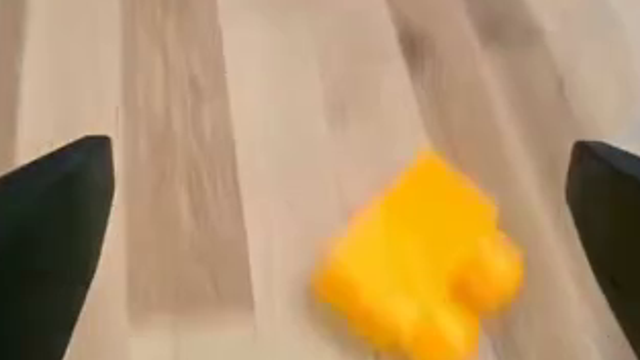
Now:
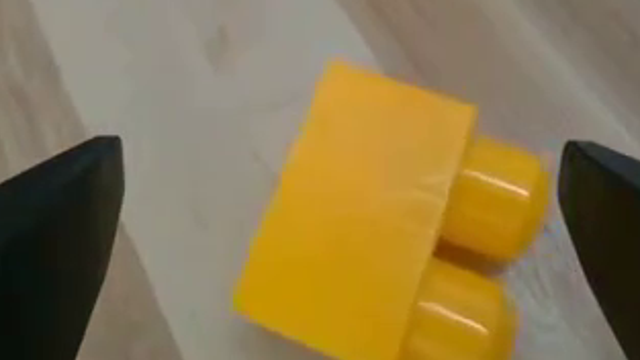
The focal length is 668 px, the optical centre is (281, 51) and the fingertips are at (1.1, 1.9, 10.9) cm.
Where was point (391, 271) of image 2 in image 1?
[422, 286]
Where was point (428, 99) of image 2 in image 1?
[475, 195]
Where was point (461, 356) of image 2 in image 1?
[439, 353]
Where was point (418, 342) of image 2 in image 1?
[420, 334]
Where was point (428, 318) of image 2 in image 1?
[432, 323]
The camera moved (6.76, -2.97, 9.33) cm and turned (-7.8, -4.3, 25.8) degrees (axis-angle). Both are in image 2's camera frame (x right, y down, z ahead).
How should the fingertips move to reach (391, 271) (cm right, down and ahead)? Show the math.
In image 1: (422, 286)
Lens distortion: small
Corrected for the turn = (422, 286) rotated by (7.8, 4.3, -25.8) degrees = (537, 101)
Shift in y = 101 − 271 = -170 px
Pixels from centre = 101 − 51 = 50 px
Depth = (focal length × move down − pixels from centre × move ahead) ÷ shift = (668 × (-2.97) − 50 × 9.33) ÷ (-170) = (-1983.96 − 466.5) ÷ (-170) = -2450.46 ÷ (-170) = 14.4 cm
Right of the camera = (x − centre x) × depth ÷ focal length = (391 − 281) × 14.4 ÷ 668 = 2.4 cm
Down from the camera = (y − centre y) × depth ÷ focal length = (271 − 51) × 14.4 ÷ 668 = 4.7 cm
From the fingertips = (right, down, depth) − fingertips = (2.4, 4.7, 14.4) − (1.1, 1.9, 10.9) = (1.3, 2.8, 3.5) cm
Between the fingers? no
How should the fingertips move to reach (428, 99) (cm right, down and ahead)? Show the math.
In image 1: (475, 195)
Lens distortion: small
Corrected for the turn = (475, 195) rotated by (7.8, 4.3, -25.8) degrees = (551, -3)
Shift in x = 551 − 428 = 123 px
Pixels from centre = 551 − 281 = 270 px
Depth = (focal length × move right − pixels from centre × move ahead) ÷ shift = (668 × 6.76 − 270 × 9.33) ÷ 123 = (4515.68 − 2519.1) ÷ 123 = 1996.58 ÷ 123 = 16.2 cm
Right of the camera = (x − centre x) × depth ÷ focal length = (428 − 281) × 16.2 ÷ 668 = 3.6 cm
Down from the camera = (y − centre y) × depth ÷ focal length = (99 − 51) × 16.2 ÷ 668 = 1.2 cm
From the fingertips = (right, down, depth) − fingertips = (3.6, 1.2, 16.2) − (1.1, 1.9, 10.9) = (2.5, -0.7, 5.3) cm
Between the fingers? no
